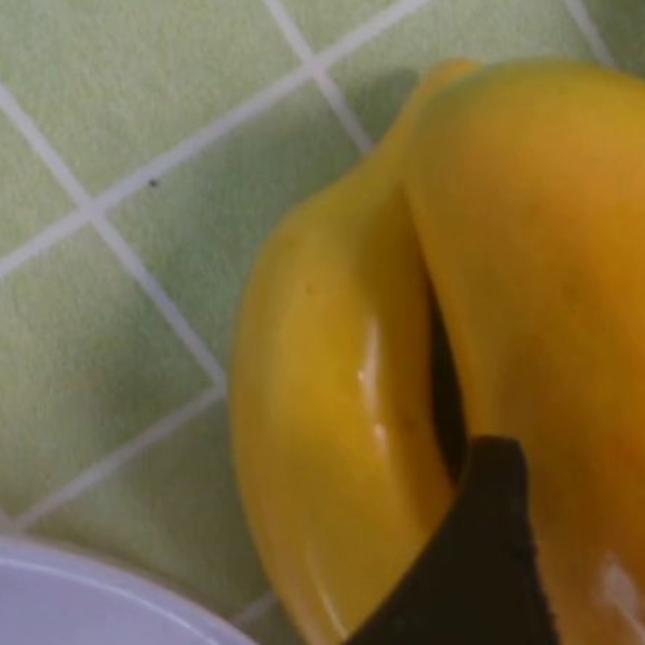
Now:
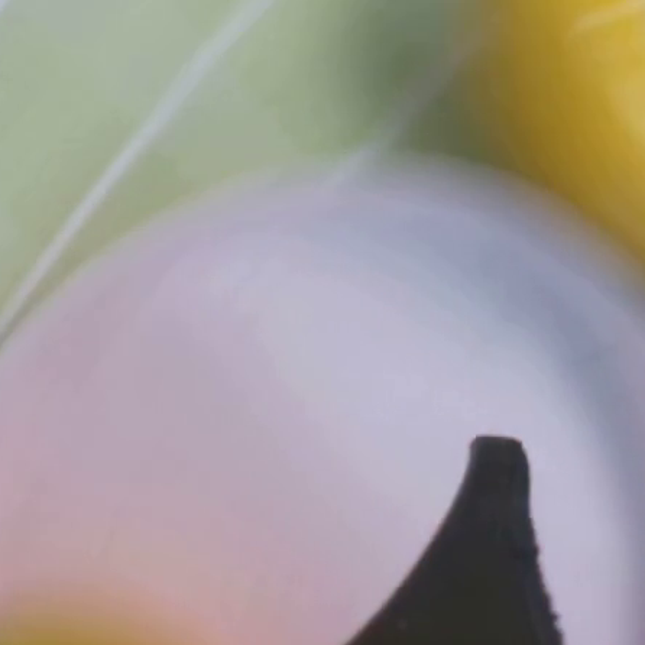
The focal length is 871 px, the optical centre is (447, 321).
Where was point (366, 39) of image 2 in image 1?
[139, 343]
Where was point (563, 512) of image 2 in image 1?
out of view
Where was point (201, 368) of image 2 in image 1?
out of view
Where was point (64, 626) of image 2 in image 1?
out of view
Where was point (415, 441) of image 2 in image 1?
out of view
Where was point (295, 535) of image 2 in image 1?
out of view
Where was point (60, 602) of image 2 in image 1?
out of view
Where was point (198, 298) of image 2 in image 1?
out of view
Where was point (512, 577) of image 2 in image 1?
on the gripper
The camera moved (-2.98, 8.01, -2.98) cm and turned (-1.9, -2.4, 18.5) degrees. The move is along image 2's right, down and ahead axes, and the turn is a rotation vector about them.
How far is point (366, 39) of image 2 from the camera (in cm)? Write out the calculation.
In image 1: (139, 343)
Lens distortion: small
Corrected for the turn = (139, 343) rotated by (1.9, 2.4, -18.5) degrees = (197, 404)
Shift in y = 404 − 39 = 365 px
Pixels from centre = 404 − 321 = 83 px
Depth = (focal length × move down − pixels from centre × move ahead) ÷ shift = (871 × 8.01 − 83 × (-2.98)) ÷ 365 = (6976.71 − (-247.34)) ÷ 365 = 7224.05 ÷ 365 = 19.8 cm
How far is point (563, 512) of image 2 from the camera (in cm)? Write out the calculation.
In image 1: out of view, so can't triangulate
Depth by eye ≈ 22.2 cm
